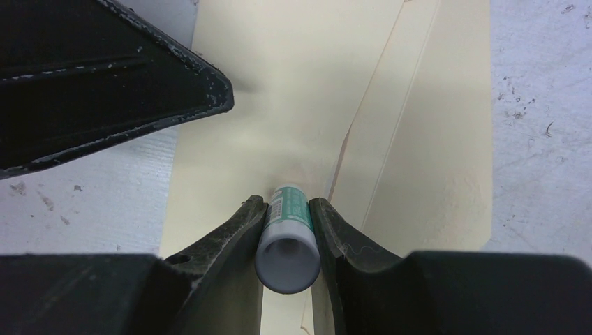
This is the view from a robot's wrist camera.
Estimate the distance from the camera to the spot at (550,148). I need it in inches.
6.3 inches.
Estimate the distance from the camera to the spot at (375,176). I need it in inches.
6.5 inches.
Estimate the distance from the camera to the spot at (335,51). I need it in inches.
5.8 inches.
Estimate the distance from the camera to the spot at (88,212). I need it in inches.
6.7 inches.
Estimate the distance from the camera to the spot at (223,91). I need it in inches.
4.6 inches.
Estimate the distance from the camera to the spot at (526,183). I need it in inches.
6.5 inches.
